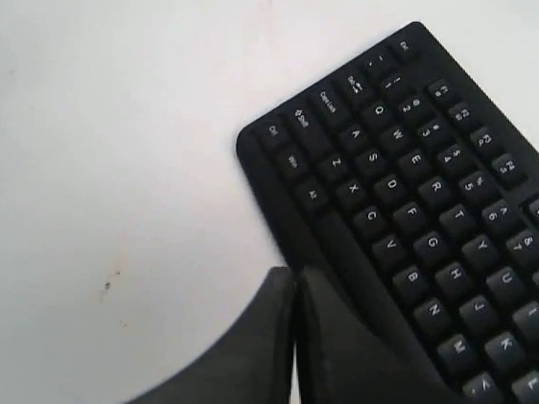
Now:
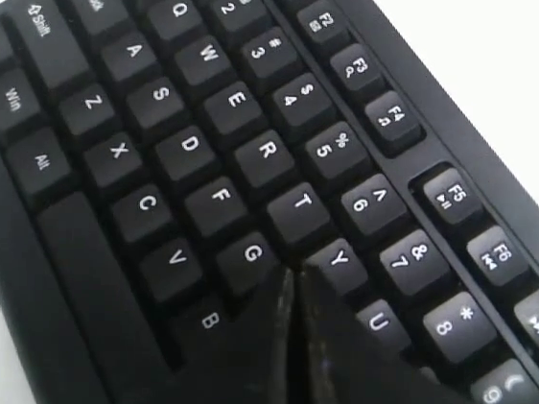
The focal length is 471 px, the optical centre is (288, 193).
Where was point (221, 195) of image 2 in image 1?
[412, 211]
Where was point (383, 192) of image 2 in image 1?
[505, 209]
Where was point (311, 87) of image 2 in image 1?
[459, 151]
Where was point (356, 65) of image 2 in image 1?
[484, 139]
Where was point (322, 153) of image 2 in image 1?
[468, 188]
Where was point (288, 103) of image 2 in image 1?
[446, 160]
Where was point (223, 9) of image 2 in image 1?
[404, 109]
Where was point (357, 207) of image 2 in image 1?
[491, 217]
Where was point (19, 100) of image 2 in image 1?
[296, 162]
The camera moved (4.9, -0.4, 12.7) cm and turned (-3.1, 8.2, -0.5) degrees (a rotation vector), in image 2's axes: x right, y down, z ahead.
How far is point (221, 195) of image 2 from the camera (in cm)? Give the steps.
Match in image 1: (412, 211)
Lens distortion: small
Without the rotation = (412, 211) rotated by (3.1, -8.2, 0.5) degrees = (342, 186)
Shift in x = 342 - 221 = 121 px
Pixels from centre = 342 - 288 = 54 px
Depth = (focal length · move right - pixels from centre · move ahead) / shift = (471 · 4.9 - 54 · 12.7) / 121 = (2307.9 - 685.8) / 121 = 1622.1 / 121 = 13.4 cm
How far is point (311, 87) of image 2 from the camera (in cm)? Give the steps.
Match in image 1: (459, 151)
Lens distortion: small
Without the rotation = (459, 151) rotated by (3.1, -8.2, 0.5) degrees = (387, 128)
Shift in x = 387 - 311 = 76 px
Pixels from centre = 387 - 288 = 99 px
Depth = (focal length · move right - pixels from centre · move ahead) / shift = (471 · 4.9 - 99 · 12.7) / 76 = (2307.9 - 1257.3) / 76 = 1050.6 / 76 = 13.8 cm
